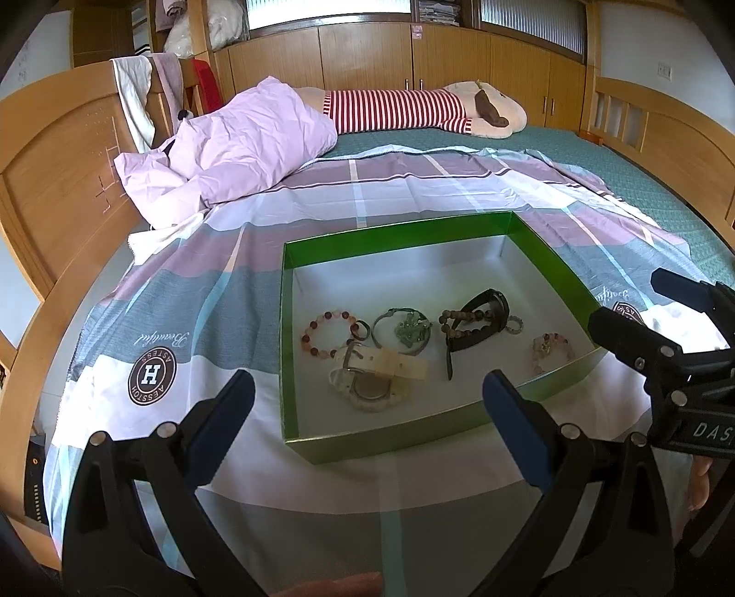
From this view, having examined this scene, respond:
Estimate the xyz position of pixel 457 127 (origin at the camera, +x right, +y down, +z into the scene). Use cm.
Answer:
(31.4, -57.3, 83.1)

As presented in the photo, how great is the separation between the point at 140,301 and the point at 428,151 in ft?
2.297

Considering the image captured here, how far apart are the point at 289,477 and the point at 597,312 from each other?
23.0 cm

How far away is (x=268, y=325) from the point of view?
29.1cm

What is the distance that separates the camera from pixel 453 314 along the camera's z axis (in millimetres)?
264

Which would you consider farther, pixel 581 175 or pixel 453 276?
pixel 581 175

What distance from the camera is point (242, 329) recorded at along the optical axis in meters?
0.286

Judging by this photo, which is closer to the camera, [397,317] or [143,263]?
[397,317]

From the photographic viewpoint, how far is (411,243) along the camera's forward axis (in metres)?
0.307

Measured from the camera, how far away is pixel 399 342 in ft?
0.872

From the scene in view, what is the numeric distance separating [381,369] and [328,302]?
0.454 ft

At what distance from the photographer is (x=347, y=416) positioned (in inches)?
8.54

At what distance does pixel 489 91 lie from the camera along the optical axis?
787 millimetres

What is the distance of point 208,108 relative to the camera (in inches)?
30.32

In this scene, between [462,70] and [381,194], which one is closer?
[381,194]

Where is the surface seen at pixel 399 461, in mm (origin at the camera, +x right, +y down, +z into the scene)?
(25, 129, 187)

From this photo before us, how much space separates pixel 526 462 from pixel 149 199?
0.626 meters

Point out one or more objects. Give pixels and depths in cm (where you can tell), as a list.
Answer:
- green charm (403, 330): 27.3 cm
- striped plush dog (413, 109): 83.2 cm
- green box (397, 229): 29.1 cm
- pink bead bracelet (547, 348)
- cream watch (375, 374)
- crumpled pink quilt (239, 137): 50.5 cm
